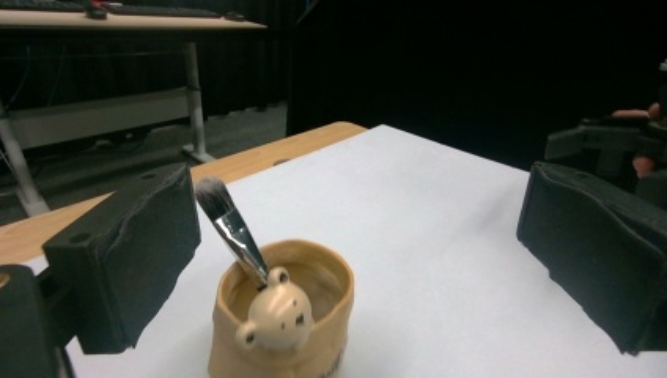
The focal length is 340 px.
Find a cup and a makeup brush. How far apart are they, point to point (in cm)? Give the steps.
Cup: pixel (320, 271), depth ≈ 21.8 cm
Makeup brush: pixel (211, 192), depth ≈ 18.7 cm
Gap in the image plane ≈ 7.7 cm
Depth gap = 21.8 - 18.7 = 3.1 cm
Straight-line distance = sqrt(gap in the image plane^2 + depth gap^2) = sqrt(7.7^2 + 3.1^2) = 8.3 cm
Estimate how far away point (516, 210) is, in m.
0.440
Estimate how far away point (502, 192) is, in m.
0.481
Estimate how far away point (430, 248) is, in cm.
35.4
